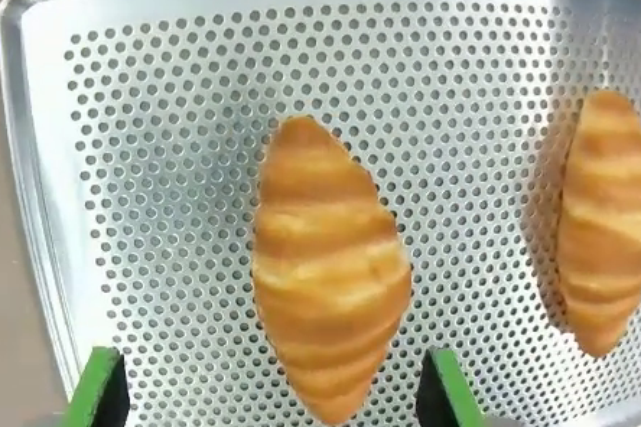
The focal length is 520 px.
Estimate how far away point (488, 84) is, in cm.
23.3
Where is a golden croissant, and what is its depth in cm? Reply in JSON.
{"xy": [332, 269], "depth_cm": 20.0}
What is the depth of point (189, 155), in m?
0.231
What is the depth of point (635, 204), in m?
0.206
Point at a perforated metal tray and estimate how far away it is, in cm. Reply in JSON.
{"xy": [448, 62], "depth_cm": 23.2}
